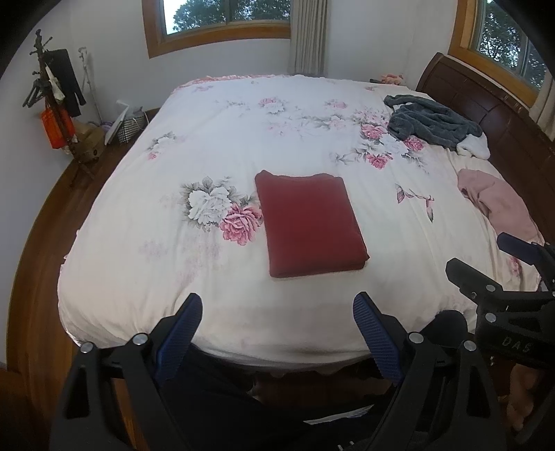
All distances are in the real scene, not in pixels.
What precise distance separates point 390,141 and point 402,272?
2.104 feet

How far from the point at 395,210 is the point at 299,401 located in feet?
2.81

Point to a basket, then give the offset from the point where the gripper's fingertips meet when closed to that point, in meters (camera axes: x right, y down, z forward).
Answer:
(130, 123), offset (-1.603, -1.267, 1.531)

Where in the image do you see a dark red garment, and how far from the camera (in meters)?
(309, 223), 0.505 meters

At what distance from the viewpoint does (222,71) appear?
1.60 m

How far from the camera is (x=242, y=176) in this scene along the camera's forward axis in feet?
2.13

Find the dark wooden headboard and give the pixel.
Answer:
[486,104]

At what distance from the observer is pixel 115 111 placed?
1726mm

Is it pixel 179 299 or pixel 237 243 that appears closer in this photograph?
pixel 179 299

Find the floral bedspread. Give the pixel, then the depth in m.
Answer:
(242, 138), 0.803 m

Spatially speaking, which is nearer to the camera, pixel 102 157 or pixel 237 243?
pixel 237 243

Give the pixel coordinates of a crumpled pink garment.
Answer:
[499,204]

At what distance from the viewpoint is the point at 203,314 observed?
1.372ft

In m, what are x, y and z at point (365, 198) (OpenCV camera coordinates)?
(0.267, -0.114, 0.603)

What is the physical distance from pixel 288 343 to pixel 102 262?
557 millimetres

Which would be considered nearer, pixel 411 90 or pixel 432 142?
pixel 432 142

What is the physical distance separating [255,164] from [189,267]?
16.28 inches

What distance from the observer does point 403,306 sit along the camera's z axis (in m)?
0.43

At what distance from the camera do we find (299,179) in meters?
0.58

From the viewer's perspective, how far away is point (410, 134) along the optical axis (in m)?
0.80

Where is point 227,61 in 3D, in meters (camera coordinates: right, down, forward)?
(-0.490, -1.710, 1.522)

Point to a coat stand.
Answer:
(52, 103)

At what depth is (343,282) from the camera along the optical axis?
18.18 inches
